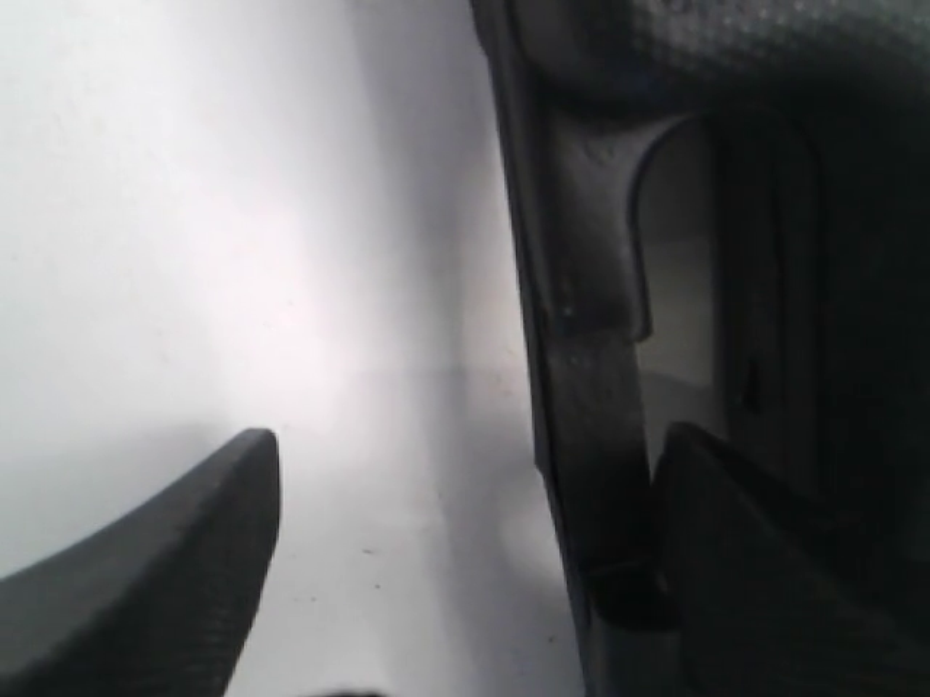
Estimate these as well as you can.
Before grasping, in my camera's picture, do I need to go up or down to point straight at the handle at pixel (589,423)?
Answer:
up
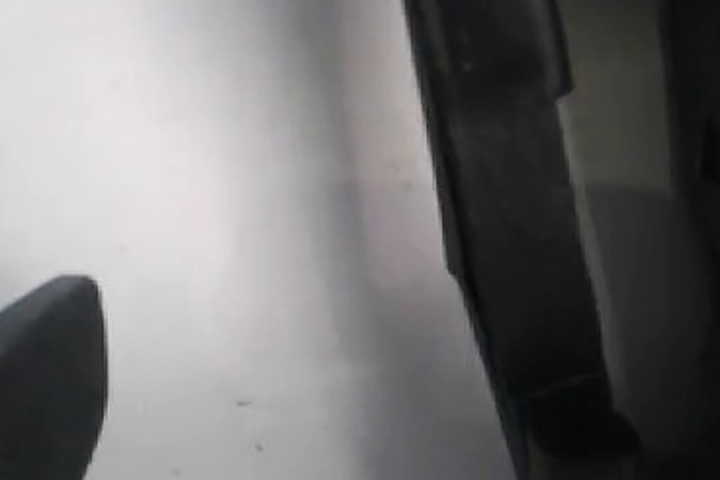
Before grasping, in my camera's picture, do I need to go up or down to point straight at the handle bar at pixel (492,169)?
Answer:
up
